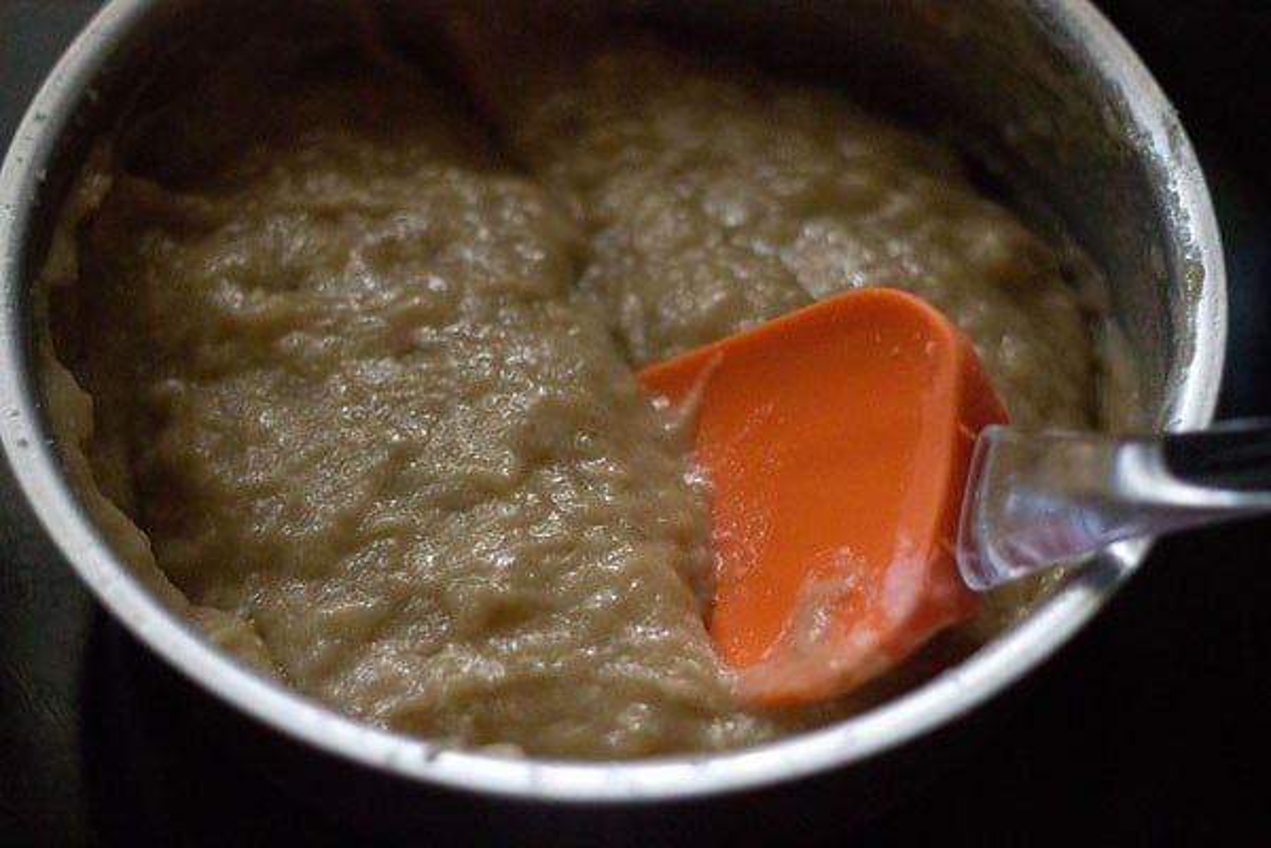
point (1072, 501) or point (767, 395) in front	point (1072, 501)
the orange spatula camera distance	0.329 m
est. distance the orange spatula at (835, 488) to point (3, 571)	0.125 m
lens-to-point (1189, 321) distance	0.321 m
